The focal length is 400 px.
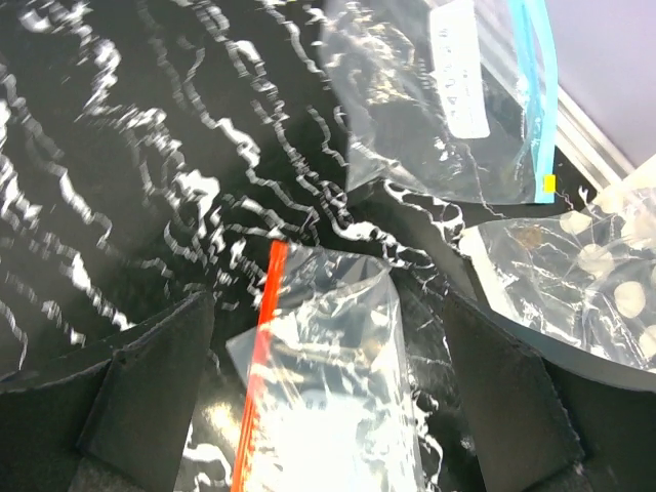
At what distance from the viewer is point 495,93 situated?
0.308 meters

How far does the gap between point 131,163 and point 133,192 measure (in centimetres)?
2.6

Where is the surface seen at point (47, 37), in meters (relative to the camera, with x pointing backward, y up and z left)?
(-0.357, 0.192, 0.256)

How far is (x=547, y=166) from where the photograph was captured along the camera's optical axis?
0.325 m

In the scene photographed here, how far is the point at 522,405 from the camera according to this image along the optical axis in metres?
0.089

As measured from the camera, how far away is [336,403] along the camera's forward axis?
1.069 ft

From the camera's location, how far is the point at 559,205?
0.334 m

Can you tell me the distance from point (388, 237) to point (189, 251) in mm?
169

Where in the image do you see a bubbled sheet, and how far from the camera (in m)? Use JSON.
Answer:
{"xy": [574, 267], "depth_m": 0.320}

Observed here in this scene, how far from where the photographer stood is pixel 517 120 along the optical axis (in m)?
0.310

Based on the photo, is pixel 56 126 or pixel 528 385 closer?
pixel 528 385

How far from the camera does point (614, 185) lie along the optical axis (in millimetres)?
307

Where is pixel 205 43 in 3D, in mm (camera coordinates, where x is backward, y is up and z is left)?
(-355, 184, 113)

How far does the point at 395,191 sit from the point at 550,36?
164mm

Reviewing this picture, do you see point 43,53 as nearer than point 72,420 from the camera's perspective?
No

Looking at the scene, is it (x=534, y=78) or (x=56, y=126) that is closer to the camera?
(x=534, y=78)

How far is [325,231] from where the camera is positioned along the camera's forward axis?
338mm

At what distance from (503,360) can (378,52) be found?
0.278 meters
